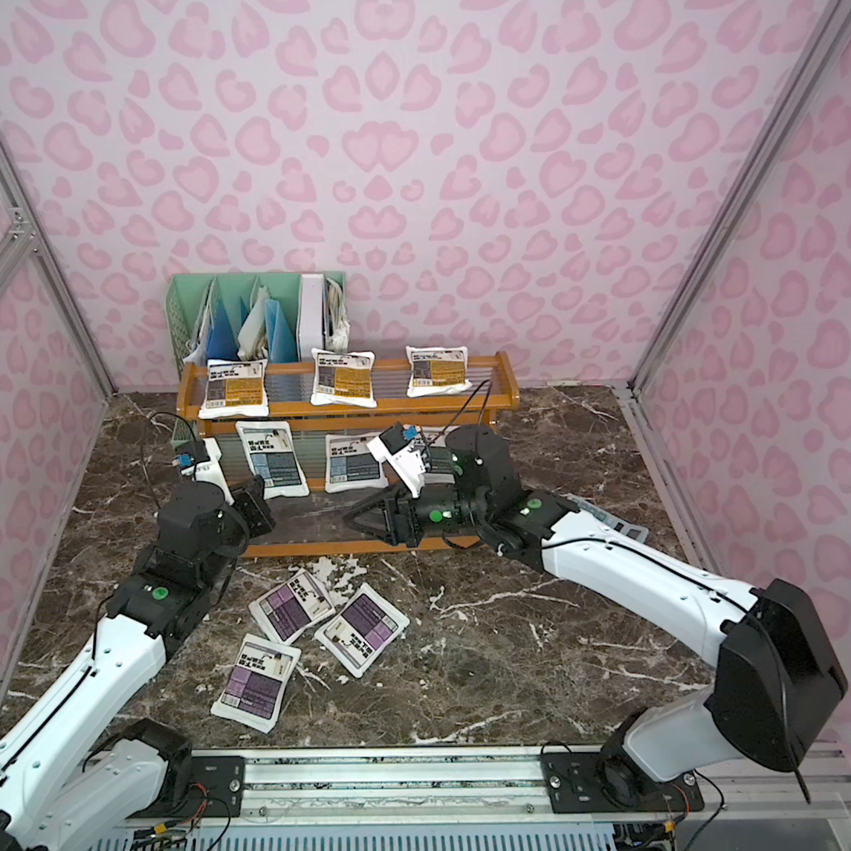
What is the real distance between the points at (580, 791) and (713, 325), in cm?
83.3
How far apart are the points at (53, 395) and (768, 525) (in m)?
1.29
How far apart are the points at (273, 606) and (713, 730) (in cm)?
60.2
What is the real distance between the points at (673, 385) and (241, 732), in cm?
106.1
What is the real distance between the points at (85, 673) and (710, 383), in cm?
112.3
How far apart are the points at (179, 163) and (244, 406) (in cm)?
44.0
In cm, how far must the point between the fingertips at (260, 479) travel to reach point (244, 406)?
10.7
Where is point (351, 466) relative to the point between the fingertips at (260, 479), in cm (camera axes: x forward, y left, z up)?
9.7, -13.2, 1.3
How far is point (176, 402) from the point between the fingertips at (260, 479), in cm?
16.4
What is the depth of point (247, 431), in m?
0.82
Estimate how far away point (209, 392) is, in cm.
80.4
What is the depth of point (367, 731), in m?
0.80
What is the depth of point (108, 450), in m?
1.14
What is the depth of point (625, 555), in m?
0.53
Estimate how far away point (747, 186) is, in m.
0.90
